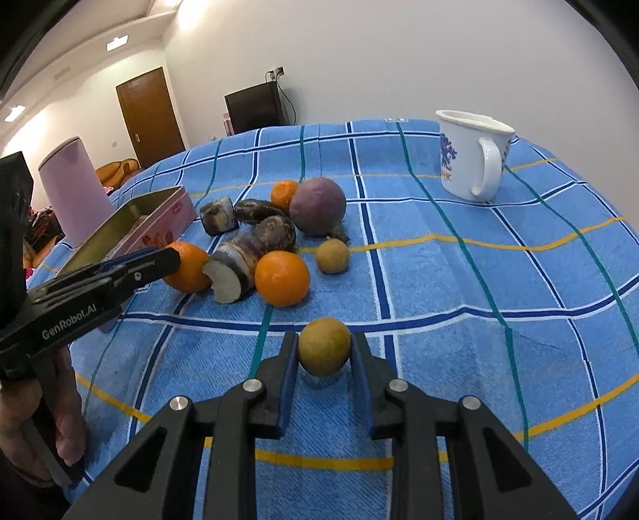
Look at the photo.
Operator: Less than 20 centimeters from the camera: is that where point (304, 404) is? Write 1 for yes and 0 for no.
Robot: 1
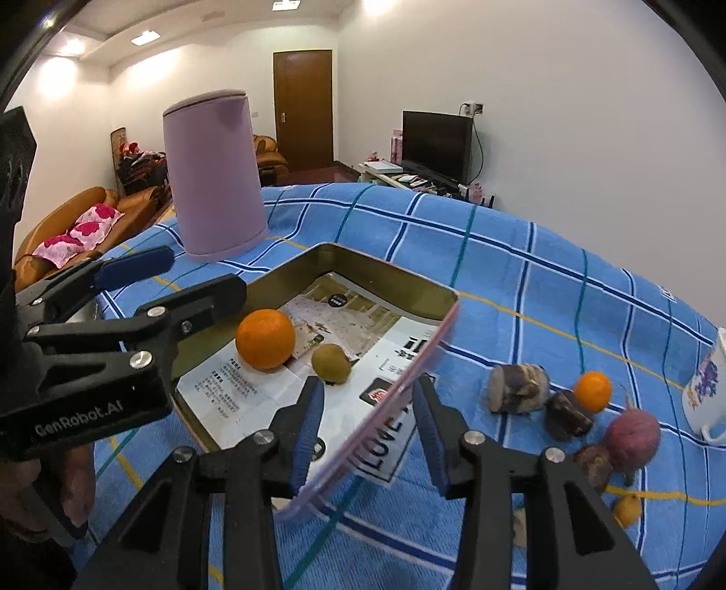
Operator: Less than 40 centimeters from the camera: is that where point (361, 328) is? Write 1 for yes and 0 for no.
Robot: 1
